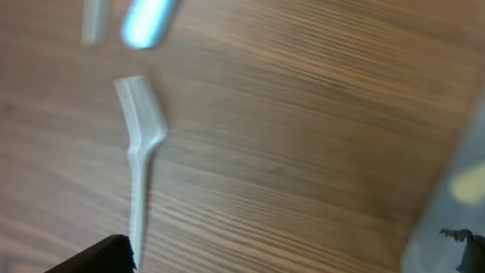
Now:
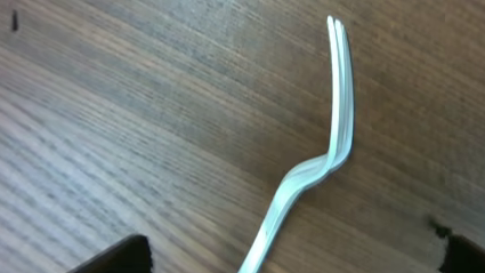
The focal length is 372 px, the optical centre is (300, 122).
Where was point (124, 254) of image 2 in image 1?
on the gripper
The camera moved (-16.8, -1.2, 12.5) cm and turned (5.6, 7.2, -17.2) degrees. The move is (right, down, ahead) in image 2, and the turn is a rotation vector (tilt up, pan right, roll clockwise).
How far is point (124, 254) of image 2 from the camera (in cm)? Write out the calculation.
In image 1: it moves with the camera, so can't triangulate
Depth by eye ≈ 8.1 cm
